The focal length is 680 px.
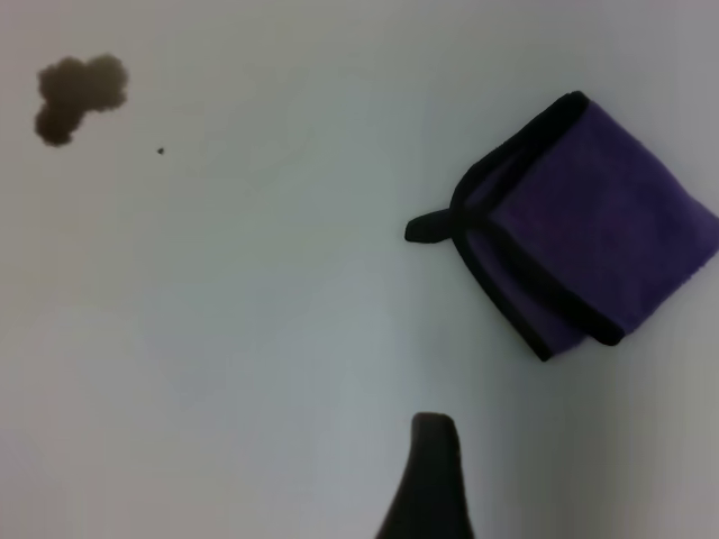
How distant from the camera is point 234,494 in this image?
1.272ft

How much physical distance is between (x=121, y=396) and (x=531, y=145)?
27.2 cm

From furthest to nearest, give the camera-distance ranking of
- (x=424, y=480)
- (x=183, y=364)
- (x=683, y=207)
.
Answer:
(x=183, y=364) > (x=683, y=207) > (x=424, y=480)

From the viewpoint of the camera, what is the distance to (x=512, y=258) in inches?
14.64

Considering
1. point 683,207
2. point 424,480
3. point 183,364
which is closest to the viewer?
point 424,480

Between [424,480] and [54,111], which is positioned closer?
[424,480]

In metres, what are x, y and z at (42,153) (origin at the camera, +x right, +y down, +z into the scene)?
(-0.186, -0.073, 0.413)

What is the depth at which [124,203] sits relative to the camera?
0.41 meters

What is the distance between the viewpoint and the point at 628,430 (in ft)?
1.21

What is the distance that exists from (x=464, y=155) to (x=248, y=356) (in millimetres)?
168

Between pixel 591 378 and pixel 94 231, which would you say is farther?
pixel 94 231

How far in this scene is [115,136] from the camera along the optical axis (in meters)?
0.41

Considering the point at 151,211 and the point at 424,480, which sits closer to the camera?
the point at 424,480

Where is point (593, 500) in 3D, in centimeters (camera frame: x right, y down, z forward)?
(12.9, 12.1, 37.0)

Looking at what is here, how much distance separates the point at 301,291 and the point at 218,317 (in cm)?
5.1

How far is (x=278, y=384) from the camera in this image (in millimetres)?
389

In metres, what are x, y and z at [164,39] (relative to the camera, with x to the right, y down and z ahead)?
(-0.113, -0.141, 0.412)

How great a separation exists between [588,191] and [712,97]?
0.09 meters

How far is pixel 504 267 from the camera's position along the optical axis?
374 millimetres

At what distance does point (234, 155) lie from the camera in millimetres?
402

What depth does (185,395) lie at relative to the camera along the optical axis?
0.39 meters

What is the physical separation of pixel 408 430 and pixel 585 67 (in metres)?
0.23

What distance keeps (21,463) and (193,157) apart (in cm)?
20.4
